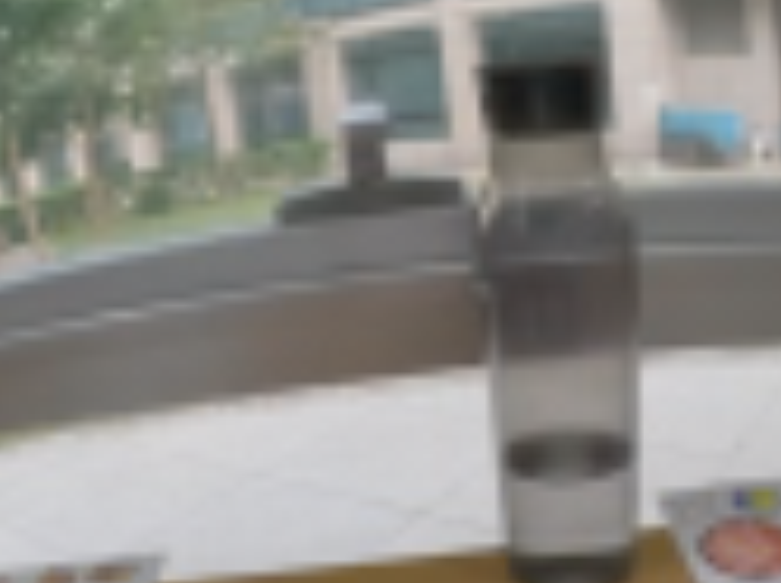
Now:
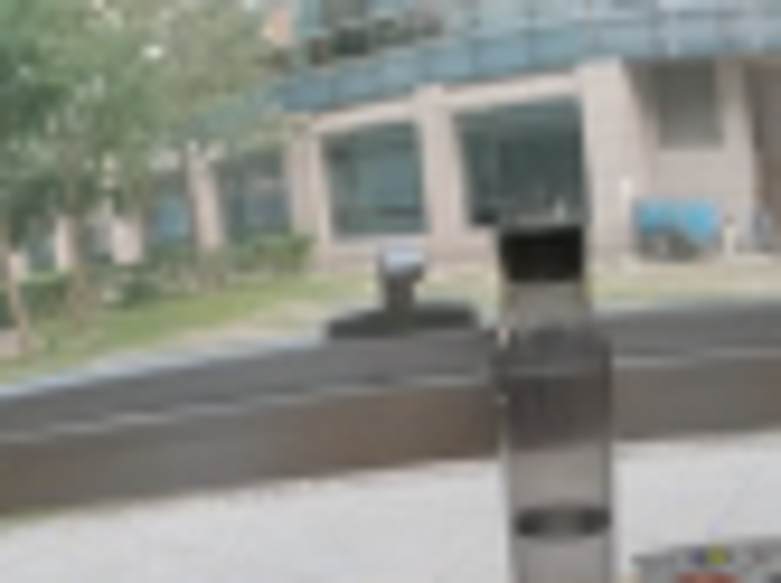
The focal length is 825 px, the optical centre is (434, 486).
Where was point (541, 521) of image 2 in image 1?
[539, 455]
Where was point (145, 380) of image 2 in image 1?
[62, 283]
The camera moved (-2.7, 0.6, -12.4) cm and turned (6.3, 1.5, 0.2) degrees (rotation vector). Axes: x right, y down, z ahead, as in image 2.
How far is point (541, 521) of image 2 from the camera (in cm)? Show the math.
Match in image 1: (539, 455)
Lens distortion: small
Without the rotation = (539, 455) rotated by (-6.3, -1.5, -0.2) degrees = (517, 545)
Parallax in x = 517 − 541 = -24 px
Pixels from centre = 517 − 434 = 83 px
Depth = (focal length × move right − pixels from centre × move ahead) ÷ parallax = (825 × (-2.7) − 83 × (-12.4)) ÷ (-24) = (-2227.5 − (-1029.2)) ÷ (-24) = -1198.3 ÷ (-24) = 49.9 cm
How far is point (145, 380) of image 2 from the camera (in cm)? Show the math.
Match in image 1: (62, 283)
Lens distortion: too large to triangulate
Depth by eye ≈ 59.8 cm
